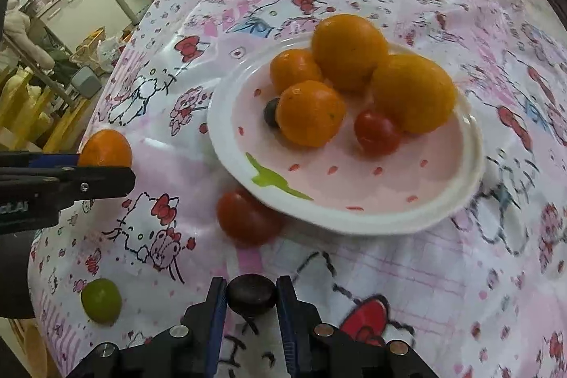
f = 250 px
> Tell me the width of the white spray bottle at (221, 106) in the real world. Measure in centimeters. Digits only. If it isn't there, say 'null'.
null
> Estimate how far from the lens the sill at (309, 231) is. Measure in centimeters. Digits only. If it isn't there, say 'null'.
null
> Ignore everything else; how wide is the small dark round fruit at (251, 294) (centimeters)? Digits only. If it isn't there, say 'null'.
2.4
